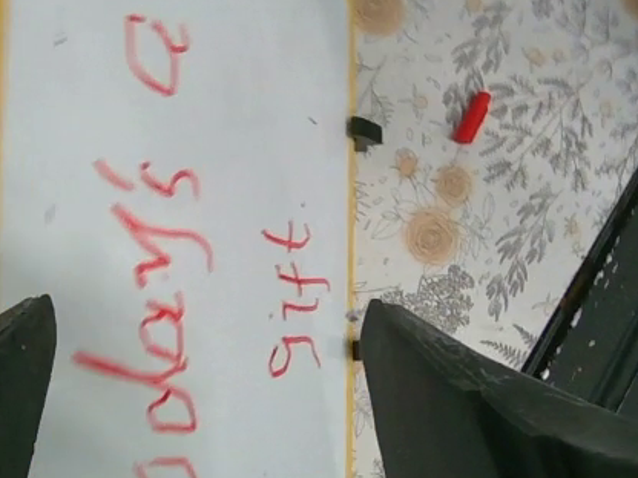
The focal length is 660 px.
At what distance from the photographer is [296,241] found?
37.9 cm

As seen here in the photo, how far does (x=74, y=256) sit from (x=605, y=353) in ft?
1.384

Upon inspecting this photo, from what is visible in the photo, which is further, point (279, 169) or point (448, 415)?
point (279, 169)

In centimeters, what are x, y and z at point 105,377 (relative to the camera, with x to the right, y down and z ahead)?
(-8.2, 5.3, 24.3)

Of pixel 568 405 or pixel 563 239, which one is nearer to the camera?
pixel 568 405

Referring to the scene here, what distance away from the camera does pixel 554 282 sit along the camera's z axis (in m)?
0.514

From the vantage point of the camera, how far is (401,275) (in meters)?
0.480

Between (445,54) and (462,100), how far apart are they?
0.036 meters

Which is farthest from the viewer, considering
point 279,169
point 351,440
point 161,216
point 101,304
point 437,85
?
point 437,85

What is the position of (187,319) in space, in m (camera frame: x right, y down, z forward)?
(-0.059, 0.036, 0.289)

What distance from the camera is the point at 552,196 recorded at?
0.518 meters

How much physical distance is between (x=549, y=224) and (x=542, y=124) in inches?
2.94

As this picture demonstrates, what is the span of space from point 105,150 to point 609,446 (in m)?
0.211

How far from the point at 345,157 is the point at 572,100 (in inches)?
7.91

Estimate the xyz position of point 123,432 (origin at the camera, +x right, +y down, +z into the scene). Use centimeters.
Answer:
(-7.7, 7.6, 25.0)

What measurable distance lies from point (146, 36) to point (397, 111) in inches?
10.08

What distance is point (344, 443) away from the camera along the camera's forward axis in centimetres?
42.8

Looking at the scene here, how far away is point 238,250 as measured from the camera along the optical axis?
325 mm

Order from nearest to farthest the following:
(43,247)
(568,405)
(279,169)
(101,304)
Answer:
(568,405), (43,247), (101,304), (279,169)

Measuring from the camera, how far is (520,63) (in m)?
0.519

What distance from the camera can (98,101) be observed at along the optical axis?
0.241 m

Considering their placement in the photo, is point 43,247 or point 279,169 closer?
point 43,247

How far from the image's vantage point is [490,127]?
1.666ft
